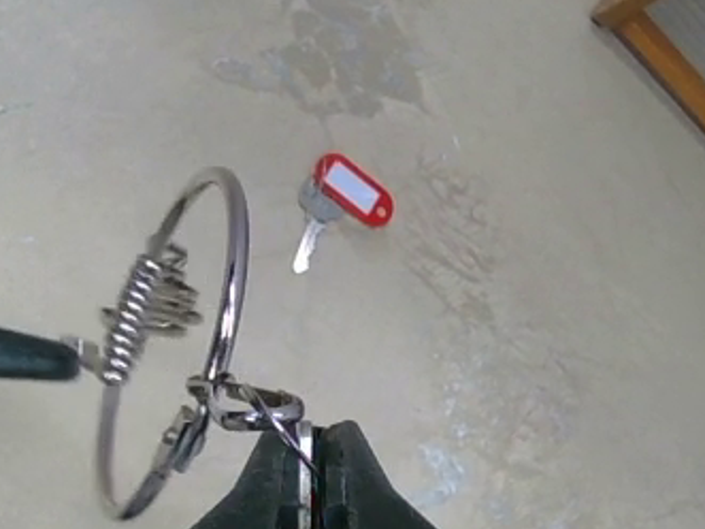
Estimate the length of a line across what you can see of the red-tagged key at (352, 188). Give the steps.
Actual size ≈ 4.8 cm
Endpoints: (320, 160), (388, 219)
Size in pixels = √((388 − 320)² + (219 − 160)²) = 90 px
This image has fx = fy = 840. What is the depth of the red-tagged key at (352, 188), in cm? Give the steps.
Depth = focal length × actual size ÷ size in pixels = 840 × 4.8 ÷ 90 = 44.8 cm
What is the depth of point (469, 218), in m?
0.468
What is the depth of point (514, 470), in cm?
46.8
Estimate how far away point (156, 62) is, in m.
0.417
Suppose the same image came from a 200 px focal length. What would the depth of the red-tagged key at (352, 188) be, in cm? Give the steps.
Depth = focal length × actual size ÷ size in pixels = 200 × 4.8 ÷ 90 = 10.7 cm
